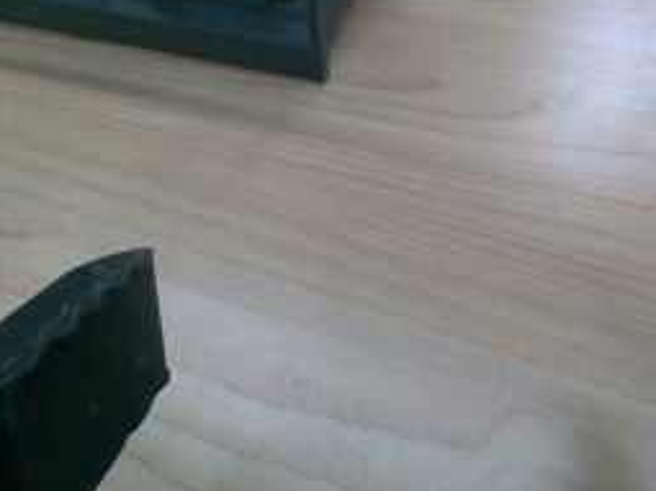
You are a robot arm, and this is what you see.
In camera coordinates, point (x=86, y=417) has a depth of 7 cm.
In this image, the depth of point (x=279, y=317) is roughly 13 cm.
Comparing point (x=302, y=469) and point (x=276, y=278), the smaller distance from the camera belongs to point (x=302, y=469).
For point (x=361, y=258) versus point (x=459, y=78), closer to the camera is point (x=361, y=258).
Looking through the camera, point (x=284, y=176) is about 16 cm away.
